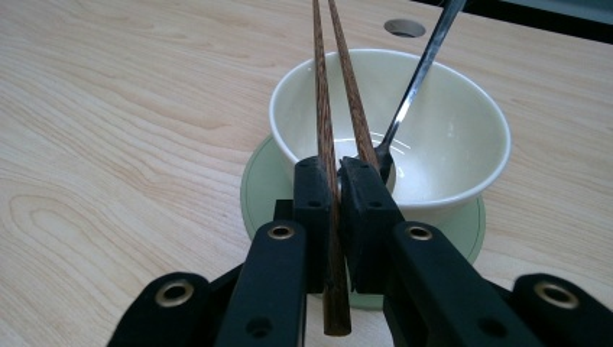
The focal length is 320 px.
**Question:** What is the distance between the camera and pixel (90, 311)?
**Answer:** 161mm

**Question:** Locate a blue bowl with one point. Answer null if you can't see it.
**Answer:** null

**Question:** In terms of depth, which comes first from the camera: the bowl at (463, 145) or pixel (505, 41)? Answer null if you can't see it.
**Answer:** the bowl at (463, 145)

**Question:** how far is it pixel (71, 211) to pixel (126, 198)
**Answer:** 33mm

